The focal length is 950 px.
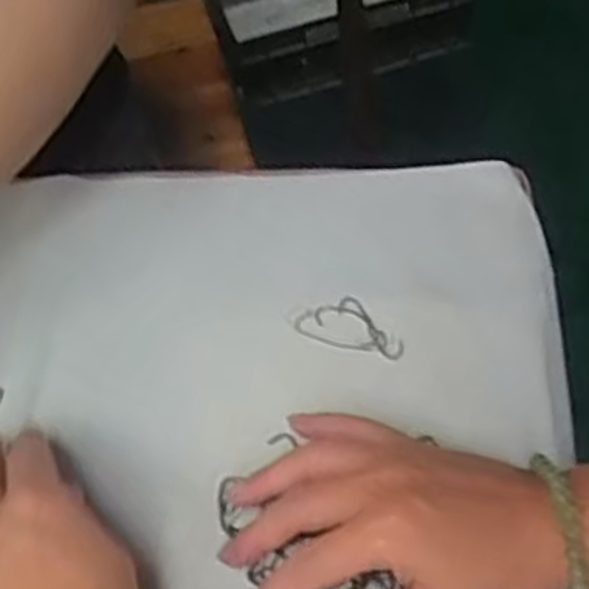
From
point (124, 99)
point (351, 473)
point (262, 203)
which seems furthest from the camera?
point (124, 99)

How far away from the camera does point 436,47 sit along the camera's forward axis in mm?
1338

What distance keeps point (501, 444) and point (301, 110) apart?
0.949 meters

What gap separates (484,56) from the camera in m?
1.382

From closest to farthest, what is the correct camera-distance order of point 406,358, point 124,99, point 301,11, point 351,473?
point 351,473, point 406,358, point 124,99, point 301,11

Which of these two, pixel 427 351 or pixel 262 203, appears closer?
pixel 427 351

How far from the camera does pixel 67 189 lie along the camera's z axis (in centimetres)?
57.0

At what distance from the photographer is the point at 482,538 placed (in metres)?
0.360

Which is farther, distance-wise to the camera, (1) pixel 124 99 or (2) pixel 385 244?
(1) pixel 124 99

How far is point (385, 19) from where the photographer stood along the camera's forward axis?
1.243 meters

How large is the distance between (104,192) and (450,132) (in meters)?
1.023

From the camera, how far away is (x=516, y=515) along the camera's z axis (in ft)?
1.201

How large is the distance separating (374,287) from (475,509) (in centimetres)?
16.6

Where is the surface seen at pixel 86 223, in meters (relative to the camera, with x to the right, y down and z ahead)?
(-0.117, -0.040, 0.549)

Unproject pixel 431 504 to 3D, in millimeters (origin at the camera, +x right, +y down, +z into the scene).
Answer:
(54, 82, 366)

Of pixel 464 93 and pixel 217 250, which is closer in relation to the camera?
pixel 217 250

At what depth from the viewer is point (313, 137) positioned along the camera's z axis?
1.387 meters

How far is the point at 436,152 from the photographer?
4.995ft

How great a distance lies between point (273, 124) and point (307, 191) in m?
0.825

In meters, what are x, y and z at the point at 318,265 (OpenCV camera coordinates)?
(0.013, -0.015, 0.508)

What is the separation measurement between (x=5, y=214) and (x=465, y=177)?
0.890ft

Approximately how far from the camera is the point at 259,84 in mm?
1281

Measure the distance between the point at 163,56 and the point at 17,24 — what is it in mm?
446
